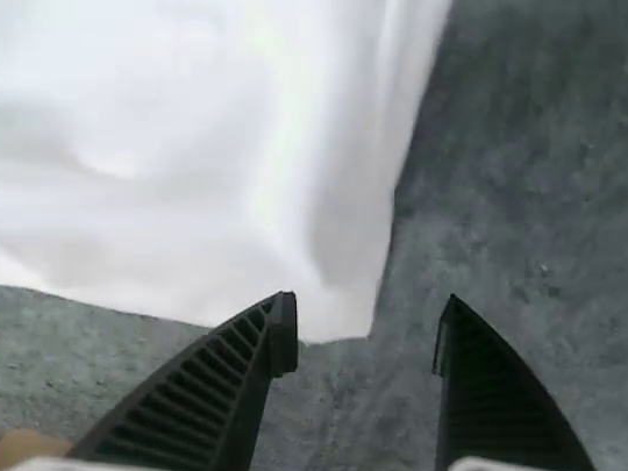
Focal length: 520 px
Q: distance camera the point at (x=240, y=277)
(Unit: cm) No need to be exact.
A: 15 cm.
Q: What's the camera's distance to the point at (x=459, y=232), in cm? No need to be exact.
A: 14 cm.
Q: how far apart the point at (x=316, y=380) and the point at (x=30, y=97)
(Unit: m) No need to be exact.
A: 0.12 m.
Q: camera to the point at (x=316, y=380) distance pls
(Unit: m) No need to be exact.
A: 0.17 m.
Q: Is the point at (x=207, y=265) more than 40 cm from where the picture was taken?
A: No.
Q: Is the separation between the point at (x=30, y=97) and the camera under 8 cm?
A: No.
